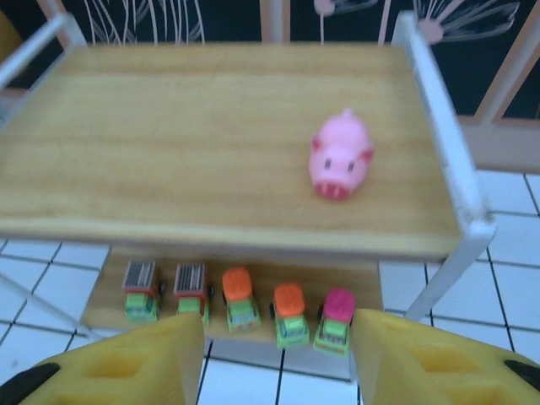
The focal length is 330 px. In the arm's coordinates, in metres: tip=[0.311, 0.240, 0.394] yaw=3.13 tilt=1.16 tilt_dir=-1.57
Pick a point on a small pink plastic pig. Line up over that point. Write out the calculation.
Small pink plastic pig: pixel (342, 147)
Going straight down, the gripper lands at: (282, 372)
Error right in the picture ≈ 0.034 m
Error up in the picture ≈ 0.096 m
Picture right, in the arm's axes = (cos(yaw), sin(yaw)) = (cos(3.13), sin(3.13)) = (-1.000, 0.012)
Picture up, in the arm's axes = (-sin(yaw), cos(yaw)) = (-0.012, -1.000)
Move = error right × picture right + error up × picture up = 0.034 × (-1.000, 0.012) + 0.096 × (-0.012, -1.000) = (-0.035, -0.096) m
Goal = tip + move = (0.311, 0.240) + (-0.035, -0.096) = (0.276, 0.144) m
Distance to move = √((-0.035)² + (-0.096)²) = 0.102 m
Lined up before moving (within 0.02 m)? 0.102 ≥ 0.02, so no
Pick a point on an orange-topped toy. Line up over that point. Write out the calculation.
Orange-topped toy: pixel (242, 311)
Going straight down, the gripper lands at: (282, 372)
Error right in the picture ≈ -0.037 m
Error up in the picture ≈ 0.084 m
Picture right, in the arm's axes = (cos(yaw), sin(yaw)) = (cos(3.13), sin(3.13)) = (-1.000, 0.012)
Picture up, in the arm's axes = (-sin(yaw), cos(yaw)) = (-0.012, -1.000)
Move = error right × picture right + error up × picture up = -0.037 × (-1.000, 0.012) + 0.084 × (-0.012, -1.000) = (0.036, -0.084) m
Goal = tip + move = (0.311, 0.240) + (0.036, -0.084) = (0.347, 0.156) m
Distance to move = √(0.036² + (-0.084)²) = 0.091 m
Lined up before moving (within 0.02 m)? 0.091 ≥ 0.02, so no
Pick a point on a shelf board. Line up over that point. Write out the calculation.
Shelf board: pixel (104, 312)
Going straight down, the gripper lands at: (282, 372)
Error right in the picture ≈ -0.178 m
Error up in the picture ≈ 0.097 m
Picture right, in the arm's axes = (cos(yaw), sin(yaw)) = (cos(3.13), sin(3.13)) = (-1.000, 0.012)
Picture up, in the arm's axes = (-sin(yaw), cos(yaw)) = (-0.012, -1.000)
Move = error right × picture right + error up × picture up = -0.178 × (-1.000, 0.012) + 0.097 × (-0.012, -1.000) = (0.177, -0.099) m
Goal = tip + move = (0.311, 0.240) + (0.177, -0.099) = (0.488, 0.141) m
Distance to move = √(0.177² + (-0.099)²) = 0.203 m
Lined up before moving (within 0.02 m)? 0.203 ≥ 0.02, so no
